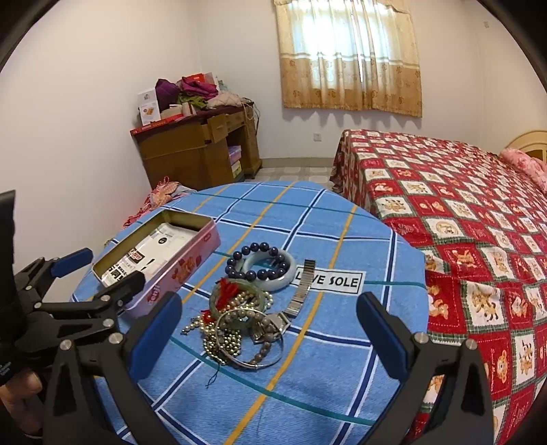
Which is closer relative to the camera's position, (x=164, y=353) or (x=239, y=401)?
(x=239, y=401)

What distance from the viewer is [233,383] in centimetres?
16.0

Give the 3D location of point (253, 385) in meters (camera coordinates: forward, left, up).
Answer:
(0.156, 0.013, -0.140)

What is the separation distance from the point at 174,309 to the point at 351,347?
166mm

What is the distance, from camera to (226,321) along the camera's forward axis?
0.649 ft

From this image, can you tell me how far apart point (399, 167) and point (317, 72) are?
66.66 inches

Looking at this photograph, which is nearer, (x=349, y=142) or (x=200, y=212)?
(x=200, y=212)

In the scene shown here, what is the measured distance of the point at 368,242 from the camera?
271 mm

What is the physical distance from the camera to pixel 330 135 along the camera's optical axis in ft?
6.562

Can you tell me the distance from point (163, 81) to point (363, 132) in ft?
4.618

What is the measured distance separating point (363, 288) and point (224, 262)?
0.661 feet

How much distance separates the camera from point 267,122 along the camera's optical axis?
81.20 inches

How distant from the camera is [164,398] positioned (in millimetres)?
142

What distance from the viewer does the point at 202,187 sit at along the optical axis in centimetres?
135.6

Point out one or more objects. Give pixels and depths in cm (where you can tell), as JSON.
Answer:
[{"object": "red patterned cover", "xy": [462, 212]}, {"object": "metal watch", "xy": [299, 298], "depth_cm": 24.2}, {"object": "blue checked cloth", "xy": [301, 223], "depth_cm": 35.5}, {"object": "dark bead bracelet", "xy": [256, 260]}, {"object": "pale jade bangle", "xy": [292, 266]}]

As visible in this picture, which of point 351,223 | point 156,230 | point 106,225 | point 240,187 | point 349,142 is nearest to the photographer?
point 351,223

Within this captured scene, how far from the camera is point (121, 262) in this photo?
317mm

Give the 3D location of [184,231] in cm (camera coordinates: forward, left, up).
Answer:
(38.6, 16.0, 0.4)
